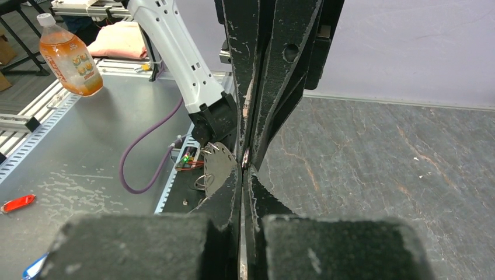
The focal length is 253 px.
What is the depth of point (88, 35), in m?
1.121
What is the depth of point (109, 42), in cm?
84.2
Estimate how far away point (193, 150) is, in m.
0.559
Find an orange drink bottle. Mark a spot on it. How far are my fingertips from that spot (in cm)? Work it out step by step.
Where the fingertips would meet: at (243, 169), depth ~ 15.0 cm
Orange drink bottle: at (67, 55), depth ~ 59.5 cm
Ahead = object depth - fingertip depth = 59.5 - 15.0 = 44.5 cm
Right of the fingertips ~ -42.4 cm
Down from the fingertips ~ -22.0 cm
Total distance = sqrt(ahead**2 + right**2 + down**2) = sqrt(44.5**2 + (-42.4)**2 + (-22.0)**2) = 65.3 cm
